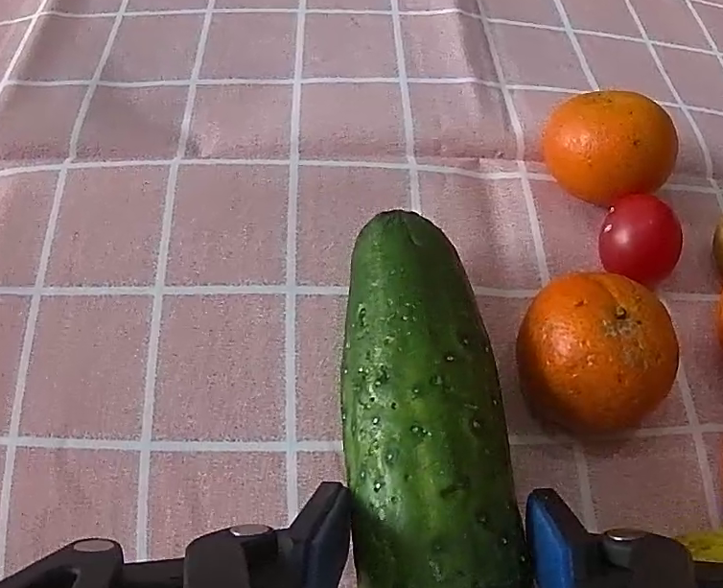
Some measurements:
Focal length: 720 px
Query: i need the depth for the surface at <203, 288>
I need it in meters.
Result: Maybe 0.203 m.
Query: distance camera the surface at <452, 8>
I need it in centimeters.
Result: It's about 28.4 cm away.
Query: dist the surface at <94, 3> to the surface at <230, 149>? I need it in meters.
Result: ~0.115 m
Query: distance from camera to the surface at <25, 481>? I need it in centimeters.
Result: 16.9 cm, roughly.
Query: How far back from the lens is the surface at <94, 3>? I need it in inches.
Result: 10.9 in.
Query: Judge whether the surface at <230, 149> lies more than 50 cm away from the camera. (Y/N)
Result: N
